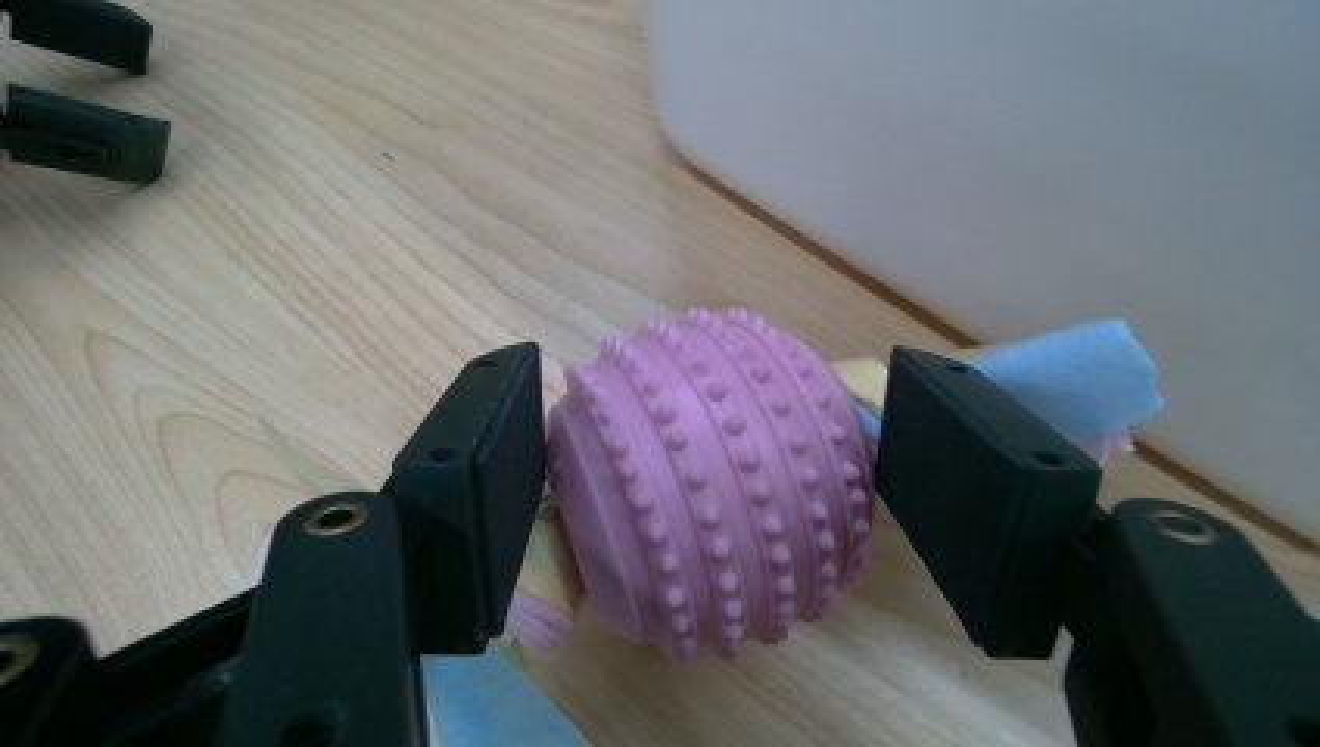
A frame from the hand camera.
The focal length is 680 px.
width of the ribbed toy: 4.7 centimetres.
